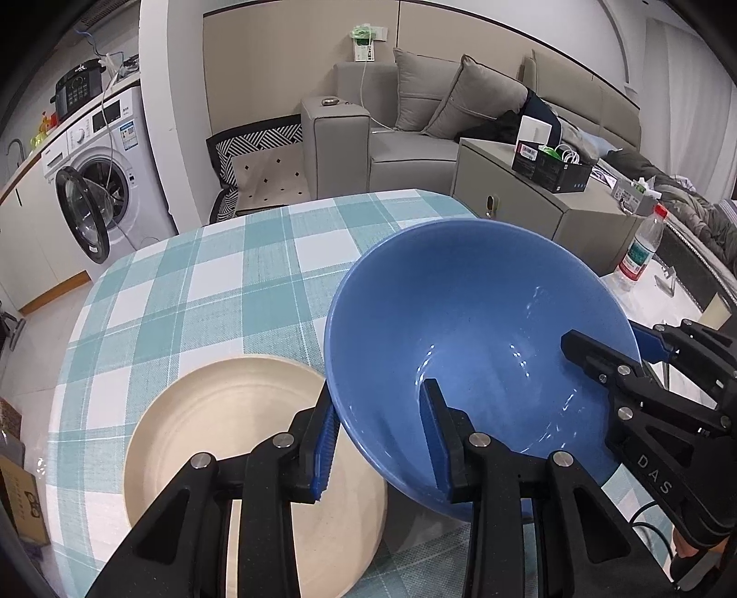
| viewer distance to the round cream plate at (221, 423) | 8in |
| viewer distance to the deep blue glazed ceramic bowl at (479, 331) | 8in |
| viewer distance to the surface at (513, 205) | 22in |
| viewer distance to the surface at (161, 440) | 6in |
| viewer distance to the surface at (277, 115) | 46in |
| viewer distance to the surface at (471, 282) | 7in |
